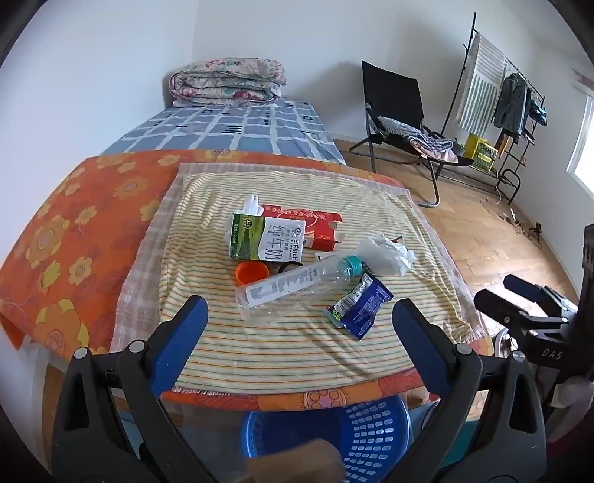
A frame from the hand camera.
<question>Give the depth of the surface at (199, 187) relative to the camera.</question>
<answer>46.4 centimeters</answer>
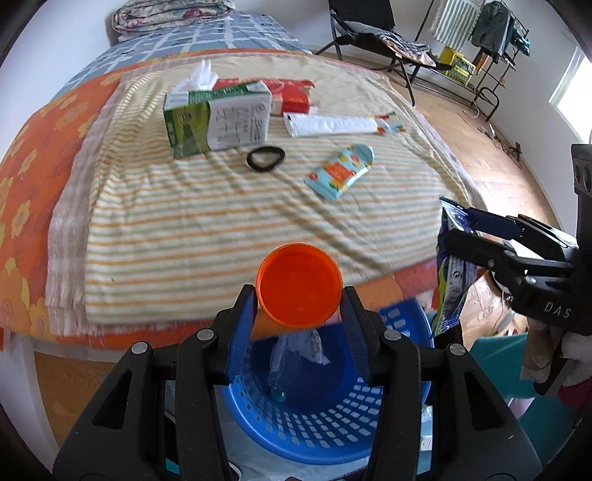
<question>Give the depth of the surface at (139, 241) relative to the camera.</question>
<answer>16.6 centimeters</answer>
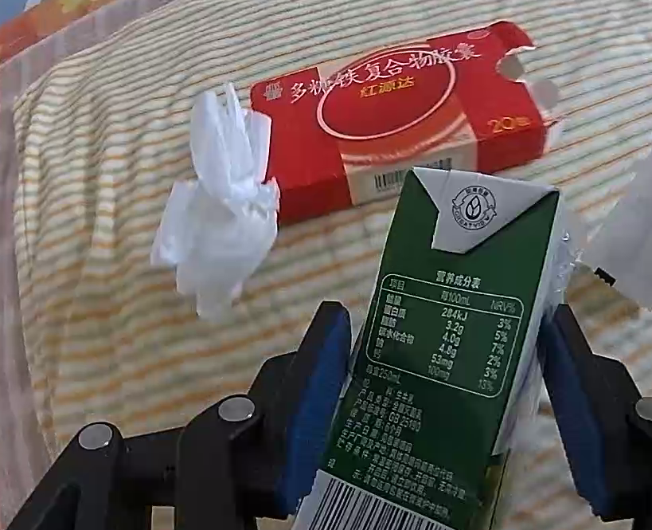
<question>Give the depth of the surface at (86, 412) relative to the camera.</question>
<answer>20.5 centimeters</answer>
